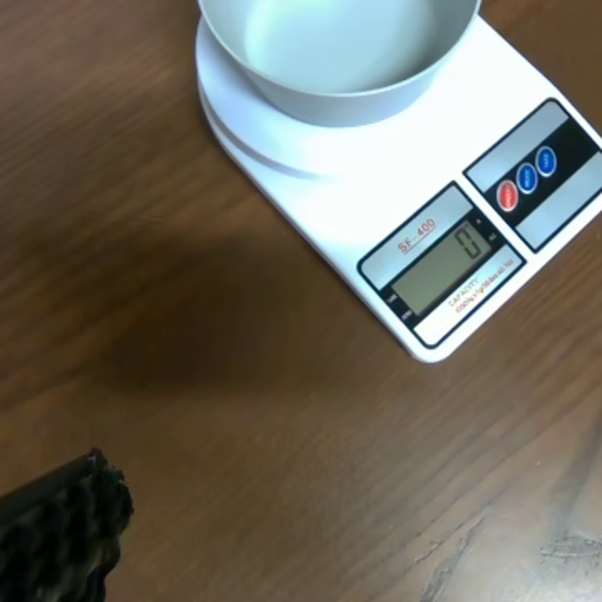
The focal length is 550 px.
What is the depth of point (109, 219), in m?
0.28
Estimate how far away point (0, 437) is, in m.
0.26
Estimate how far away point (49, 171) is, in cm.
28.9
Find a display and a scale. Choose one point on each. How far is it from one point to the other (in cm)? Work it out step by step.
Display: pixel (464, 249), depth: about 26.9 cm
Scale: pixel (437, 198), depth: about 27.1 cm
Offset in the image plane: about 2.9 cm
Depth offset = 27.1 - 26.9 = 0.2 cm
Distance = sqrt(offset in the image plane^2 + depth offset^2) = sqrt(2.9^2 + 0.2^2) = 2.9 cm
